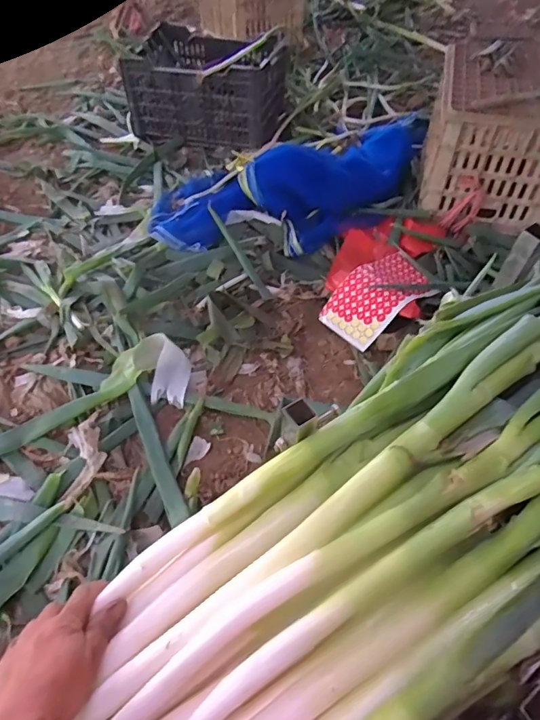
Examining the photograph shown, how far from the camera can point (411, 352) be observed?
1.578ft

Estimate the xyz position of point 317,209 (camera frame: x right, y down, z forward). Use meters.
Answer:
(0.131, -0.414, 1.278)

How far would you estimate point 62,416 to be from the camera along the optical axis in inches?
36.01

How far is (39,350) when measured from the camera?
3.343 feet

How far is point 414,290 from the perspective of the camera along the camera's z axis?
3.541 feet

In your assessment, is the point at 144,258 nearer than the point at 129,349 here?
No

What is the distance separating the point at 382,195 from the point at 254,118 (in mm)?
486

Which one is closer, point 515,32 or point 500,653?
point 500,653

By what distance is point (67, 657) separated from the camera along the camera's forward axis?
36.7 cm

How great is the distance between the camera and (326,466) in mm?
451

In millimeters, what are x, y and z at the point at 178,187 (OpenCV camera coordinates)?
(-270, -507, 1368)

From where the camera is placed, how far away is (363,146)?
1.462m

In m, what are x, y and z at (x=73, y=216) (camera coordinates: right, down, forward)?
(-0.551, -0.403, 1.308)

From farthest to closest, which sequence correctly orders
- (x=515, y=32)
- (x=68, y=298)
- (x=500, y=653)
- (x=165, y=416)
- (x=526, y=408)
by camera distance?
1. (x=515, y=32)
2. (x=68, y=298)
3. (x=165, y=416)
4. (x=526, y=408)
5. (x=500, y=653)

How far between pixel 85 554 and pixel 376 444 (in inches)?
21.69

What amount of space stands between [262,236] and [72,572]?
891 millimetres

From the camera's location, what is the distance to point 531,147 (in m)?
1.122

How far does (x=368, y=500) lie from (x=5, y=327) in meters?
0.952

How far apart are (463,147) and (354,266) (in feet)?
1.335

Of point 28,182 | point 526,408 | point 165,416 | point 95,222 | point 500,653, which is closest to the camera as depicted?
point 500,653

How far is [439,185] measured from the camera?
1228 millimetres

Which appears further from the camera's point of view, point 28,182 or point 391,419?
point 28,182

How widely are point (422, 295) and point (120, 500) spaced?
0.773 m
